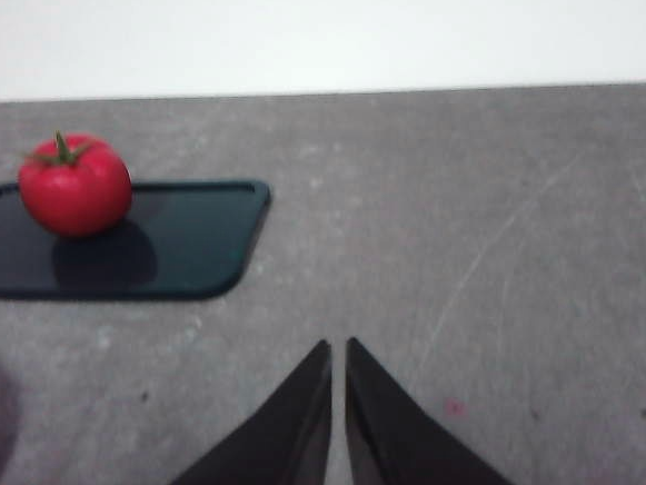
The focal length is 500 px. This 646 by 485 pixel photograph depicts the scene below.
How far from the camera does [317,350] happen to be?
11.5cm

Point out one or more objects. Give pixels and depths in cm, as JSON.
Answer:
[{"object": "tray", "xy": [195, 244], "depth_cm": 38.0}]

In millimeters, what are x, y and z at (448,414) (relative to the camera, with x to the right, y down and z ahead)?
(61, 84, 245)

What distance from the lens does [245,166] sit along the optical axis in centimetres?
50.0

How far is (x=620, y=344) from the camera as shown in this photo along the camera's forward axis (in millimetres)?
275

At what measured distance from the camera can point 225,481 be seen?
0.069m

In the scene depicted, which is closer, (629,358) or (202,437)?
(202,437)

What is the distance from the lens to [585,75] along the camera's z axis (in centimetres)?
64.8

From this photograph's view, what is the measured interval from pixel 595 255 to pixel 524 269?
5.4 cm

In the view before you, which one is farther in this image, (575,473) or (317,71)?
(317,71)

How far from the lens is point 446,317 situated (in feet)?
0.988

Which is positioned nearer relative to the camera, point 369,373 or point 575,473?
point 369,373

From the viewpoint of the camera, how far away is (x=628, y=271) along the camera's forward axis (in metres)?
0.326

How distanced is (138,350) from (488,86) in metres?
0.567

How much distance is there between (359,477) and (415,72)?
25.04 inches

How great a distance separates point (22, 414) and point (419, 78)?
0.584 meters

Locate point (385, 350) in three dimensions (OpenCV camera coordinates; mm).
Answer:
(35, 61, 282)

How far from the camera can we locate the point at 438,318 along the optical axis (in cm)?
30.1
